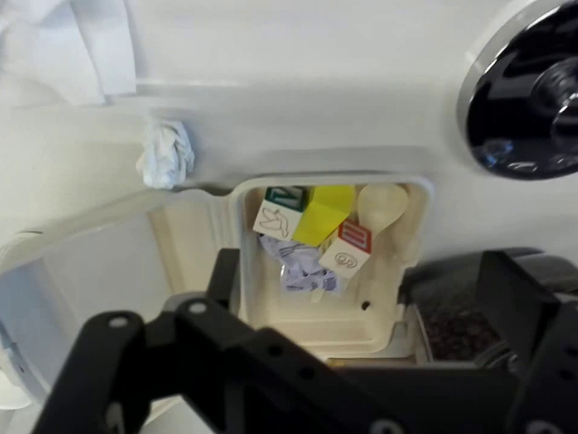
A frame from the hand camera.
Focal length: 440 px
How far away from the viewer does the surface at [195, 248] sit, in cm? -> It's about 35.2 cm away.
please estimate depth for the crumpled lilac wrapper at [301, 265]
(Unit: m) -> 0.384 m or so.
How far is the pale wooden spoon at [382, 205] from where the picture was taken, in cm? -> It's roughly 33.2 cm from the lens.
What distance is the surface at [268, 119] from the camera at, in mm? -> 297 mm, roughly.
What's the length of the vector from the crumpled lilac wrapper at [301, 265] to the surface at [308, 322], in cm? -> ~10.0 cm
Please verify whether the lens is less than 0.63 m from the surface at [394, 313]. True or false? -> True
